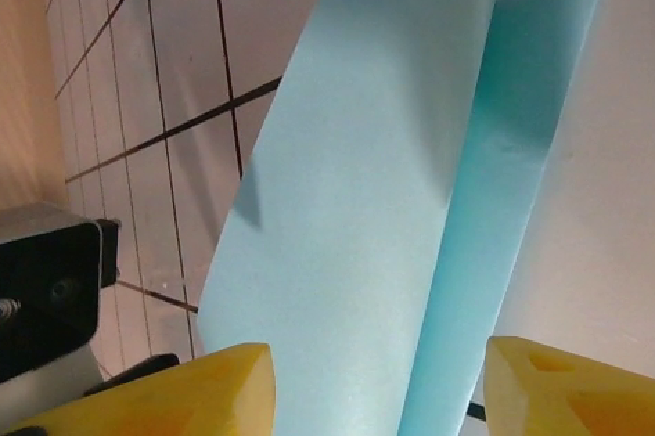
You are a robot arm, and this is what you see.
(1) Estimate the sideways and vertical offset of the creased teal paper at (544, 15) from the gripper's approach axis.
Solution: Move the gripper 34 millimetres to the right and 51 millimetres up.
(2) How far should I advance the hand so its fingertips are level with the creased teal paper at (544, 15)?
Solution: Around 43 millimetres forward.
